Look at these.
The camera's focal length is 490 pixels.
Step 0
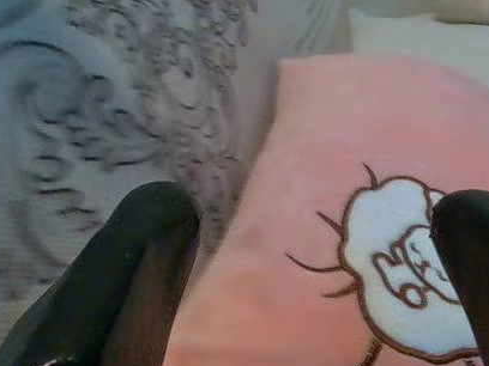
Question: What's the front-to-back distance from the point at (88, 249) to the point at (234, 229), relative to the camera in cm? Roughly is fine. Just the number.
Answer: 16

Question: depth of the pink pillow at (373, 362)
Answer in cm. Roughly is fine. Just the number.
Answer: 16

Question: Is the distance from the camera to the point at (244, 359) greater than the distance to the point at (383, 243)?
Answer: No

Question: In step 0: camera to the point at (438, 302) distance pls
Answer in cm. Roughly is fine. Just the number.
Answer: 18

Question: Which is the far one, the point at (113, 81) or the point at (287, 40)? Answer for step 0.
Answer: point at (287, 40)

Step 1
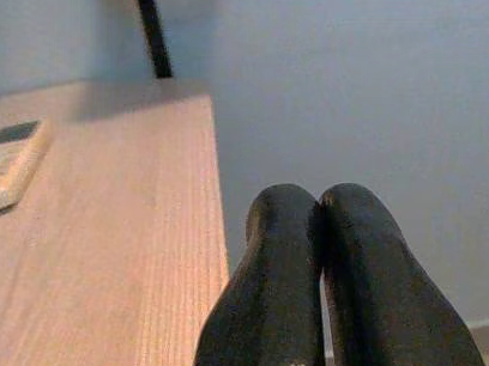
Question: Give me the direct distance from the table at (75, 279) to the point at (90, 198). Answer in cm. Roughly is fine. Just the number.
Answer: 9

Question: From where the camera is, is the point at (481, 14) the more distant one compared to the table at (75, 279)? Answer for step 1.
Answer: Yes

